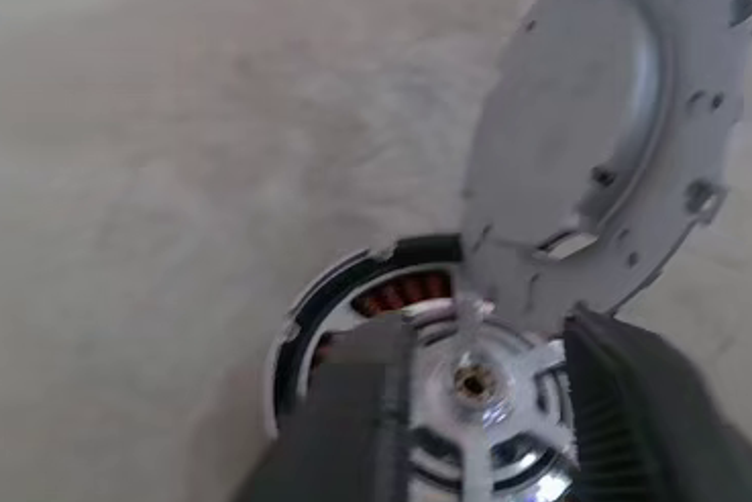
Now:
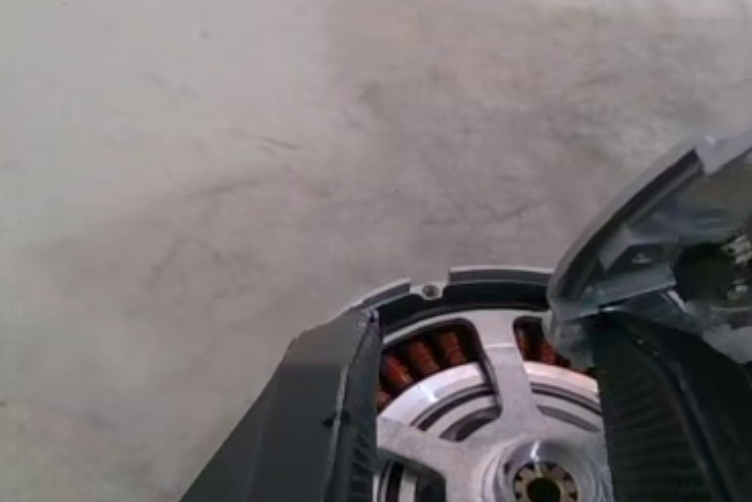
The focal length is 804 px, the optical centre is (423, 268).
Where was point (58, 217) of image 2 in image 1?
[1, 196]
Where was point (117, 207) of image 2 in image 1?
[47, 182]
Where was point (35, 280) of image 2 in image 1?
out of view
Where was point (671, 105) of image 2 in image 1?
[482, 48]
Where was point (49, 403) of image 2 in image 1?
[35, 338]
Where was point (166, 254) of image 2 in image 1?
[97, 215]
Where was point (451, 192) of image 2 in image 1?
[315, 140]
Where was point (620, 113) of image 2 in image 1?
[442, 59]
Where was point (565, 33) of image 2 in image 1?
out of view
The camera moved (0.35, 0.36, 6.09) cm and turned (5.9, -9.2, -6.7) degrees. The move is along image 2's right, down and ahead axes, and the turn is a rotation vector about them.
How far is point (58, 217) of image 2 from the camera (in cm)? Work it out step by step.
Match in image 1: (1, 196)
Lens distortion: small
With the camera's turn undone = (1, 196) rotated by (-5.9, 9.2, 6.7) degrees = (162, 243)
Disparity in x = 162 - 58 = 104 px
Pixels from centre = 162 - 423 = -261 px
Depth = (focal length * move right - pixels from centre * move ahead) / disparity = (804 * 0.35 - (-261) * 6.09) / 104 = (281.4 - (-1589.49)) / 104 = 1870.89 / 104 = 18.0 cm
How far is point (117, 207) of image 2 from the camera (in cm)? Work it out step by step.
Match in image 1: (47, 182)
Lens distortion: small
With the camera's turn undone = (47, 182) rotated by (-5.9, 9.2, 6.7) degrees = (203, 234)
Disparity in x = 203 - 117 = 86 px
Pixels from centre = 203 - 423 = -220 px
Depth = (focal length * move right - pixels from centre * move ahead) / disparity = (804 * 0.35 - (-220) * 6.09) / 86 = (281.4 - (-1339.8)) / 86 = 1621.2 / 86 = 18.9 cm
